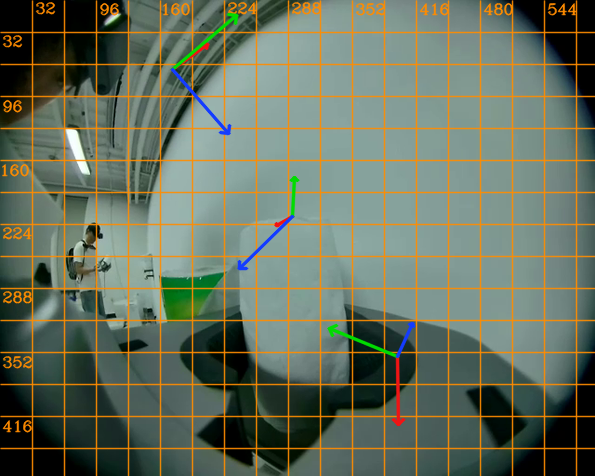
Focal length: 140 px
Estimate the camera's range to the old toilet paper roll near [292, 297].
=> Roughly 2.5 inches.
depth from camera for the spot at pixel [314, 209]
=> It's about 4.6 inches away.
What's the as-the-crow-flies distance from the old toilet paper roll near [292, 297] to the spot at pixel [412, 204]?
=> About 3.8 inches, straight-line.
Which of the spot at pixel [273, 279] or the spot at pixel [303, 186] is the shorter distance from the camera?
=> That would be the spot at pixel [273, 279].
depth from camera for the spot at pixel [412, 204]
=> About 3.1 inches.
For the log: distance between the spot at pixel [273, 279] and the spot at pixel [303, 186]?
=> Roughly 3.5 inches.
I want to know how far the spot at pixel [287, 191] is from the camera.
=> It's about 5.3 inches away.
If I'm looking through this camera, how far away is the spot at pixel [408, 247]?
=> The spot at pixel [408, 247] sits about 3.2 inches away.
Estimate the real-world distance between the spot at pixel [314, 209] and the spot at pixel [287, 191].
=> Around 1.4 inches, point to point.
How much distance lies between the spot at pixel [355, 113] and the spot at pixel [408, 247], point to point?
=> Just about 4.7 inches.
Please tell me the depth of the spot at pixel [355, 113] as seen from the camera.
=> It's roughly 3.8 inches from the lens.
